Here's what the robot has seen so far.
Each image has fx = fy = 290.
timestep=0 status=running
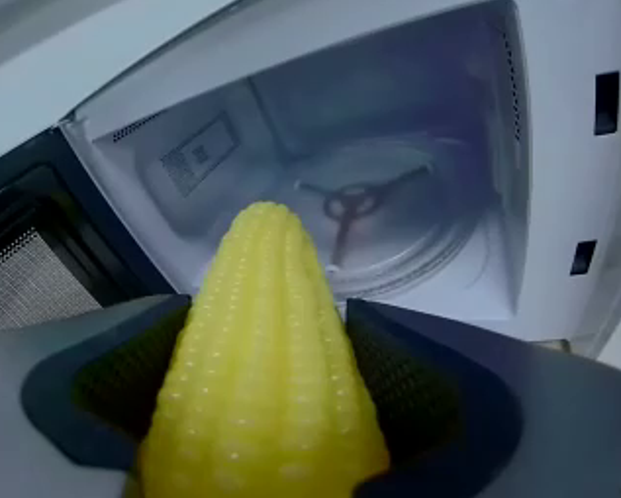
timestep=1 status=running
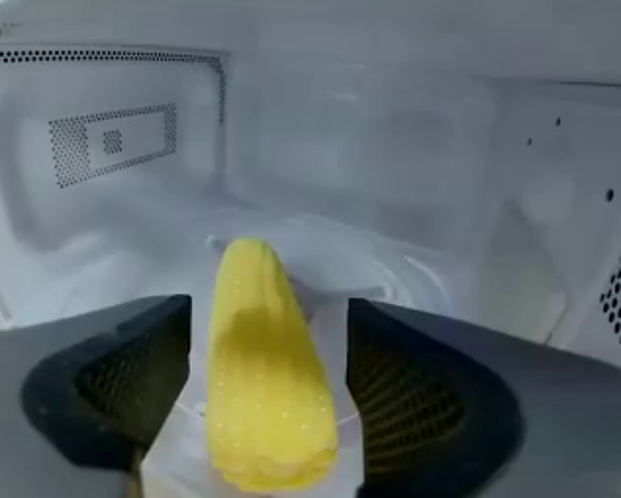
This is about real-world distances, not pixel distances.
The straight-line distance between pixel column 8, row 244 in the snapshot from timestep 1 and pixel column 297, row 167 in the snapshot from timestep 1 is 27.5 centimetres.
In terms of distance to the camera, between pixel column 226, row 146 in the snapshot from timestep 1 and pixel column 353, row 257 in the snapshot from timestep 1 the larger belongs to pixel column 226, row 146 in the snapshot from timestep 1.
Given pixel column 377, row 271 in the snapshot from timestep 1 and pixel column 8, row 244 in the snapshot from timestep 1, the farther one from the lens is pixel column 377, row 271 in the snapshot from timestep 1.
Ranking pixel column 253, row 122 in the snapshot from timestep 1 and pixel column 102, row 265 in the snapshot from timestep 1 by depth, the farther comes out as pixel column 253, row 122 in the snapshot from timestep 1.
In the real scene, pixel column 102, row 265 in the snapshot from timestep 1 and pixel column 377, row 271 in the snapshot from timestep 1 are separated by 23.4 centimetres, point to point.
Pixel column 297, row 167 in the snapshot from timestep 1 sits 32.3 centimetres from the camera.
